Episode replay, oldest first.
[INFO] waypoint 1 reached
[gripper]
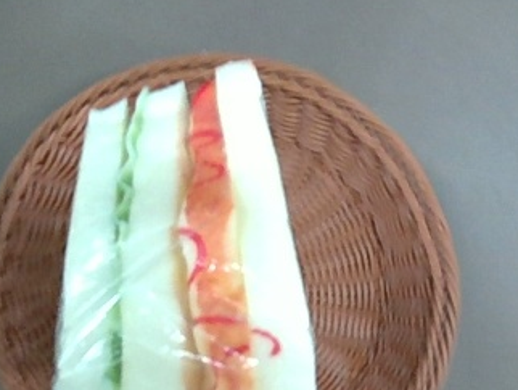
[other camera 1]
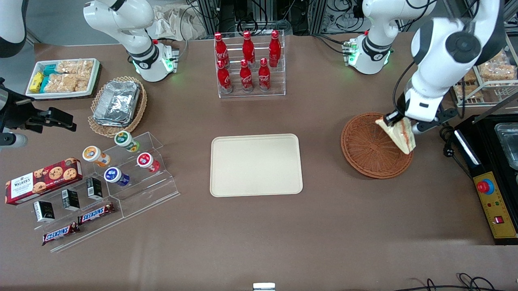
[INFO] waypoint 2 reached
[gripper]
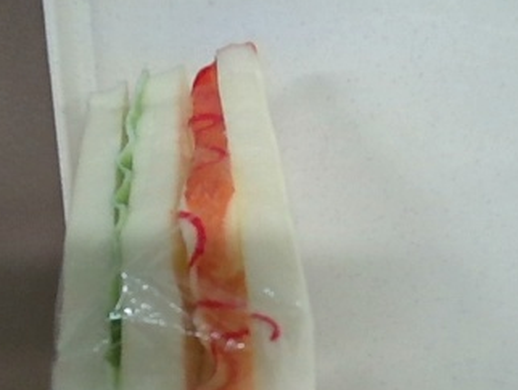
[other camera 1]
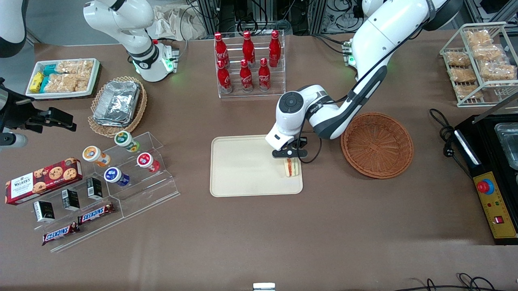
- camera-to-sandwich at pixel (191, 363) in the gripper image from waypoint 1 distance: 109 millimetres
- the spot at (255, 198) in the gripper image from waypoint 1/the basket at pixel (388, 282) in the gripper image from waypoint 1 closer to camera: The spot at (255, 198) in the gripper image from waypoint 1
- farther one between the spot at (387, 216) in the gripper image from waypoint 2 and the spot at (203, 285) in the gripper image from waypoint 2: The spot at (387, 216) in the gripper image from waypoint 2
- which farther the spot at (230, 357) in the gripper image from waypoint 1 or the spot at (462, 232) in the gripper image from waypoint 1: The spot at (462, 232) in the gripper image from waypoint 1
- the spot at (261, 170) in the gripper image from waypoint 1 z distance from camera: 135 millimetres
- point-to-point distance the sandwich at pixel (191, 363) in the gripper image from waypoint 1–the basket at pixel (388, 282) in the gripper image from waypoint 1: 316 millimetres
